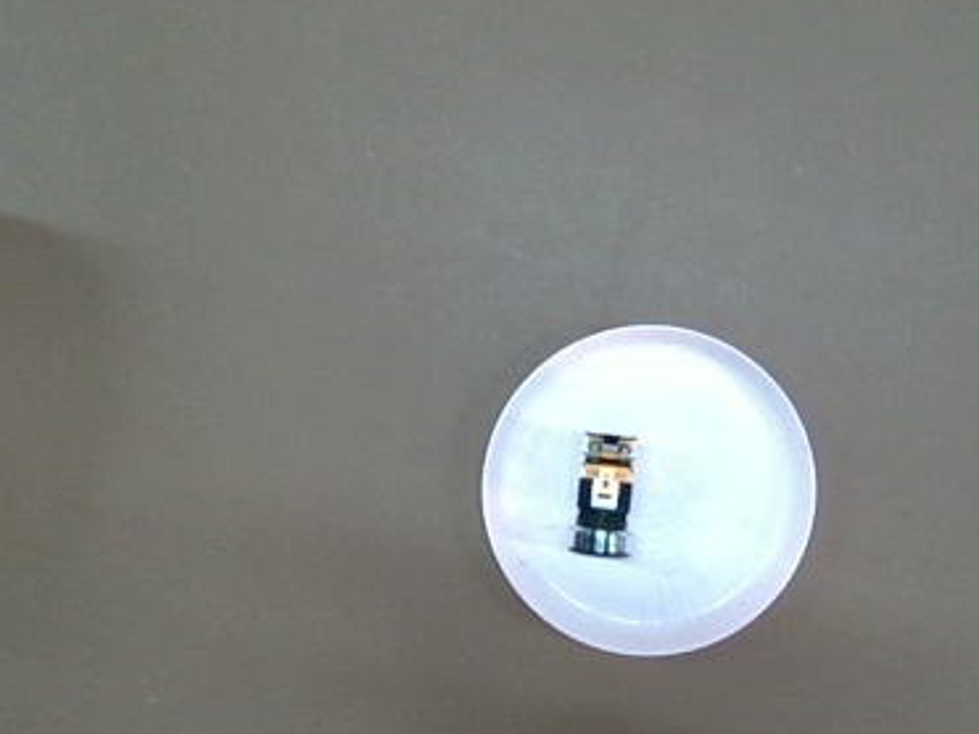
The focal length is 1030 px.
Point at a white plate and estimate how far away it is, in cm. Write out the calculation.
Position in the image: (721, 487)
Edge pixels: (484, 489), (814, 489)
Span in pixels = 814 - 484 = 330 px
Physical span: about 18.4 cm
Distance from the camera = focal length * physical span / span in pixels = 1030 * 18.4 / 330 = 57.4 cm
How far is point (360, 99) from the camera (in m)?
0.578
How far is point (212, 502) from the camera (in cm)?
60.7
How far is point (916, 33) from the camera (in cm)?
55.1
